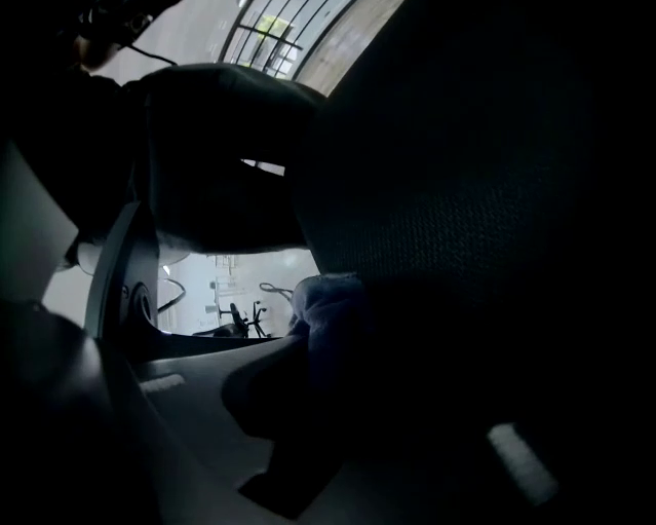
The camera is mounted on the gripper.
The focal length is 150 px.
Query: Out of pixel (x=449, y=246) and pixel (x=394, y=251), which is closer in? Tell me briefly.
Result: Pixel (x=449, y=246) is in front.
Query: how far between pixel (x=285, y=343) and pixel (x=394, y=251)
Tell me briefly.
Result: My estimate is 8.3 cm.
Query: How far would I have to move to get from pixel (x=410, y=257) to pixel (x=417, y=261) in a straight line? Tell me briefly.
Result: I'd say 0.5 cm.
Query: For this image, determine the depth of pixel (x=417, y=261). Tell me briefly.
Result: Roughly 7.8 cm.
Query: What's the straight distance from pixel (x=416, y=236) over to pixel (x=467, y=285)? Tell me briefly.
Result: 4.6 cm
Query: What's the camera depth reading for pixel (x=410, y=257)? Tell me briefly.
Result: Somewhere near 8.1 cm.
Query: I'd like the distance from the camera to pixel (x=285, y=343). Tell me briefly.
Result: I'd estimate 8.2 cm.
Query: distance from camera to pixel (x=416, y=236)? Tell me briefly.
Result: The camera is 7.7 cm from pixel (x=416, y=236).
